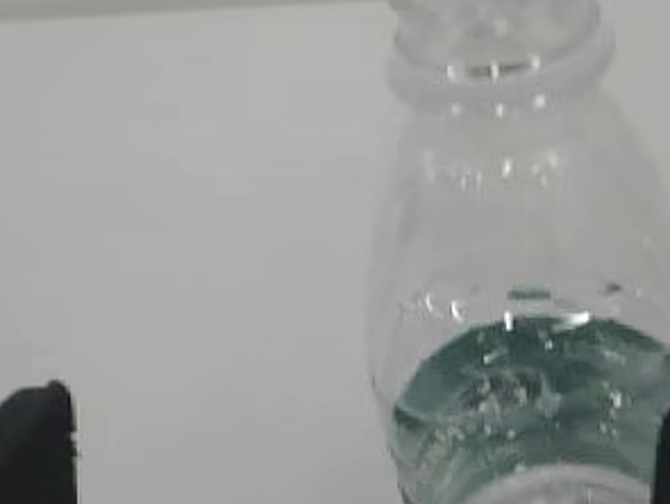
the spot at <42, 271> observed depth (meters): 0.419
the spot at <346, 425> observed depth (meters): 0.329
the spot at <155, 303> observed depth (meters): 0.391
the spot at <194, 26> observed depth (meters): 0.561
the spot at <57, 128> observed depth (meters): 0.503
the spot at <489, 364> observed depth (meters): 0.180
